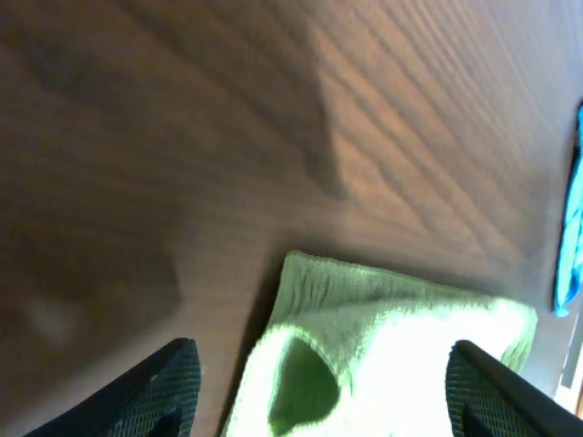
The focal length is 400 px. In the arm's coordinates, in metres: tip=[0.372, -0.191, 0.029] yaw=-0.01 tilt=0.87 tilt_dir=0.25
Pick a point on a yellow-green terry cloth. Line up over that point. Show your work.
Yellow-green terry cloth: pixel (344, 374)
Where the gripper would land: (217, 306)
Error right in the picture ≈ 0.017 m
Error up in the picture ≈ -0.016 m
Picture right, in the arm's axes = (cos(yaw), sin(yaw)) = (cos(-0.01), sin(-0.01)) = (1.000, -0.010)
Picture up, in the arm's axes = (-sin(yaw), cos(yaw)) = (0.010, 1.000)
Move = error right × picture right + error up × picture up = 0.017 × (1.000, -0.010) + (-0.016) × (0.010, 1.000) = (0.017, -0.016) m
New position = tip + move = (0.372, -0.191) + (0.017, -0.016) = (0.389, -0.207) m
Distance to move = √(0.017² + (-0.016)²) = 0.023 m
Lined up already (within 0.02 m)? 0.023 ≥ 0.02, so no
